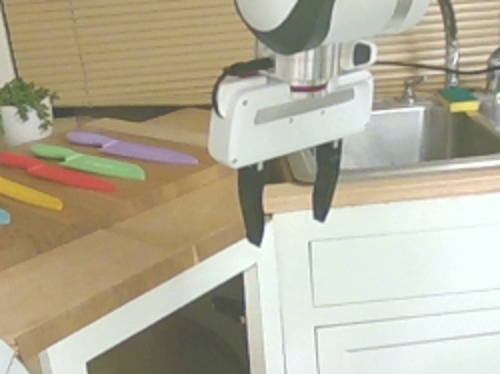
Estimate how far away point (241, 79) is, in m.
0.747
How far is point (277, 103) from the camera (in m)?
0.772
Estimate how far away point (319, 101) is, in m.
0.809
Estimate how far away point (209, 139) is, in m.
0.766
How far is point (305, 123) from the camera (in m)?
0.803
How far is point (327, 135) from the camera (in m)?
0.831
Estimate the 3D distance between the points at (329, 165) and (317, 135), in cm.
5.1
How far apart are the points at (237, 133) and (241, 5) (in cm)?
14.6
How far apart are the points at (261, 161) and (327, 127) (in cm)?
8.6
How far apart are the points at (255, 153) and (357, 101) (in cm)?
14.2
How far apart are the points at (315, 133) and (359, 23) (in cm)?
19.1
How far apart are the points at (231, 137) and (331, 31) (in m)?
0.163
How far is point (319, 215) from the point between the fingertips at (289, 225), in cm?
4.0
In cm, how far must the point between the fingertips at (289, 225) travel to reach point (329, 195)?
5.6
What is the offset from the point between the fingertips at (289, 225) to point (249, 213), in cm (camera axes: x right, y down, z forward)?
-4.2, -1.3, -3.8
